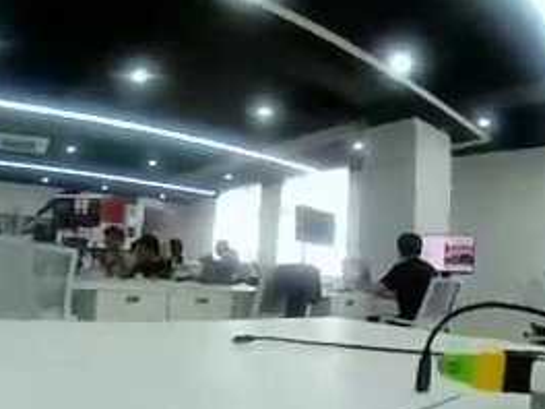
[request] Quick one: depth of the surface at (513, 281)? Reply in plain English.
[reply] It's about 4.68 metres away.
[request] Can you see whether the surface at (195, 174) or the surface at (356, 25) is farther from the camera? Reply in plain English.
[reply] The surface at (195, 174), I'd say.
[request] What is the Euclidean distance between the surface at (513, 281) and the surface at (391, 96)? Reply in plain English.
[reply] approx 2.68 metres
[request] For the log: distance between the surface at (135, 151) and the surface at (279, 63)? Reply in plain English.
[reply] They're about 3.06 metres apart.
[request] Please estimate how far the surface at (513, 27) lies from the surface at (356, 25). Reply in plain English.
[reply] About 1.33 metres apart.
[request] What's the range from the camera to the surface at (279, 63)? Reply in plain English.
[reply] 4.19 metres or so.
